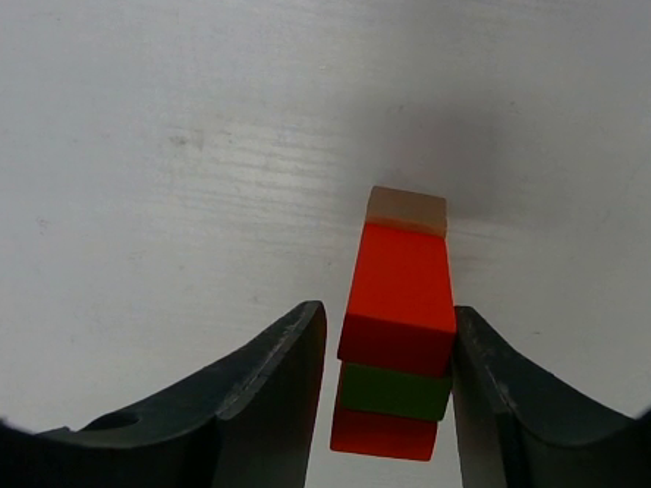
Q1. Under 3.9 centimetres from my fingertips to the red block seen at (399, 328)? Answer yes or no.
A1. Yes.

